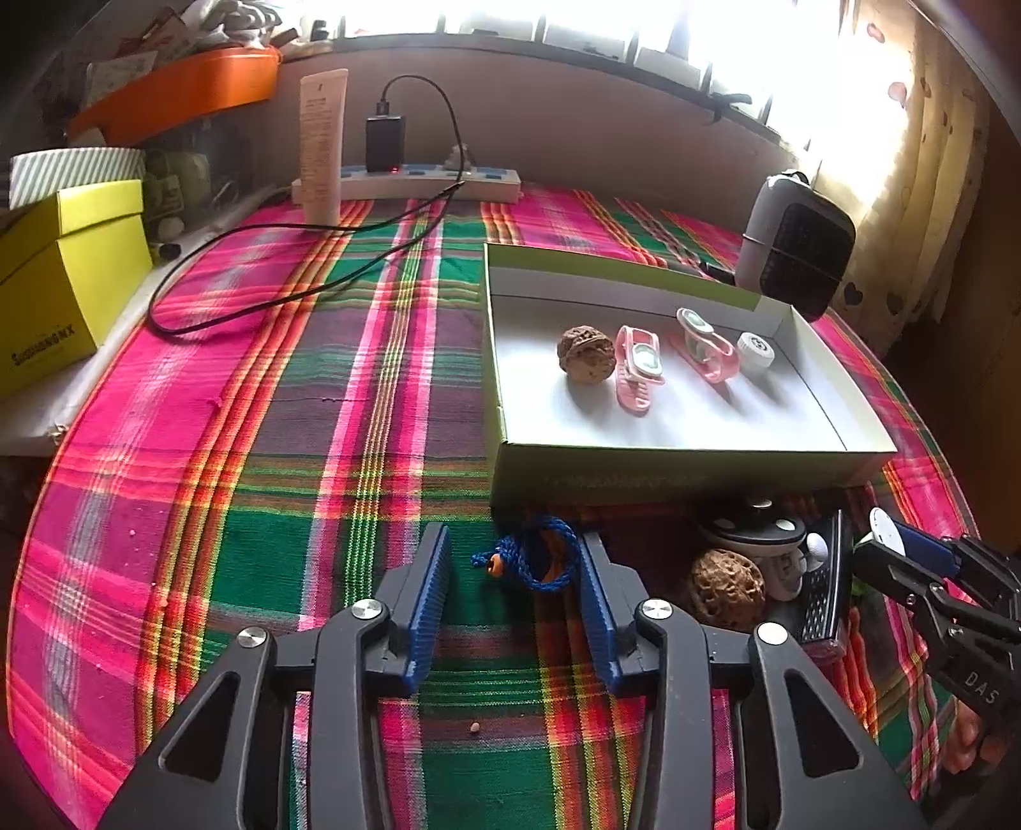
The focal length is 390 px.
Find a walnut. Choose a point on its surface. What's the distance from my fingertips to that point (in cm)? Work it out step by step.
Where the fingertips would meet: at (509, 536), depth ≈ 13.1 cm
Walnut: at (586, 358), depth ≈ 17.0 cm
Forward = object depth - fingertip depth = 17.0 - 13.1 = 3.9 cm
Right of the fingertips ≈ 3.4 cm
Down from the fingertips ≈ -6.8 cm
Straight-line distance = √(forward² + right² + down²) = √(3.9² + 3.4² + (-6.8)²) = 8.5 cm
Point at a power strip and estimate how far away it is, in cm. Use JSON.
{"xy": [416, 180], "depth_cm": 34.0}
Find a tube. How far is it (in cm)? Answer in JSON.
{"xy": [320, 122], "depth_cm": 21.2}
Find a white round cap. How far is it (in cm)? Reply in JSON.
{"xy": [757, 352], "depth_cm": 20.8}
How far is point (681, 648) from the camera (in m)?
0.064
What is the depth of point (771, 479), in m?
0.143
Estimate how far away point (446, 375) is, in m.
0.180
